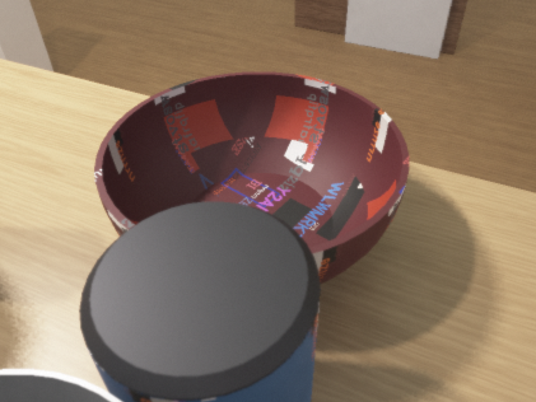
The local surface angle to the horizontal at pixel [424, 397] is 0°.
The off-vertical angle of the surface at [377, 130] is 5°.
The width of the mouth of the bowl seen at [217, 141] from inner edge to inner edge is 6.7in.
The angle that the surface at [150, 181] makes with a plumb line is 36°.
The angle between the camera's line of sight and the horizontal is 43°.
